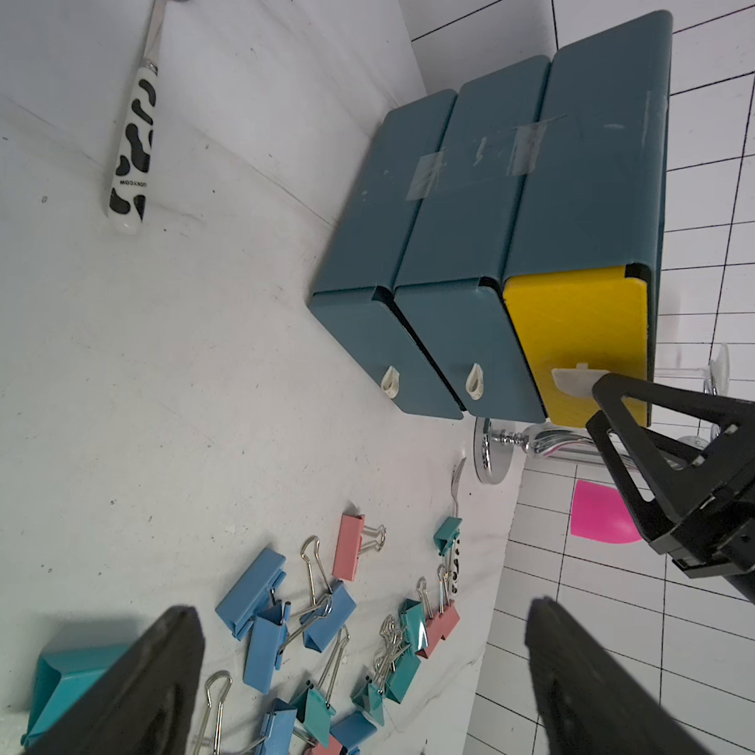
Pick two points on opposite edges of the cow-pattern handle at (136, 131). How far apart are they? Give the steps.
Actual size ~ 8.3 cm
Edge pixels: (123, 230), (146, 66)
Apparent size = sqrt((146 - 123)**2 + (230 - 66)**2) = 166 px
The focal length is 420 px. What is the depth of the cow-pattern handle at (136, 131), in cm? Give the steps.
Depth = focal length * actual size / apparent size = 420 * 8.3 / 166 = 21.0 cm
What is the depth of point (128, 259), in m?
0.222
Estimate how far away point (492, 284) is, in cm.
25.1
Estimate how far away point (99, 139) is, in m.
0.208
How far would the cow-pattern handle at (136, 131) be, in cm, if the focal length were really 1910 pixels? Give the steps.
Depth = focal length * actual size / apparent size = 1910 * 8.3 / 166 = 95.5 cm
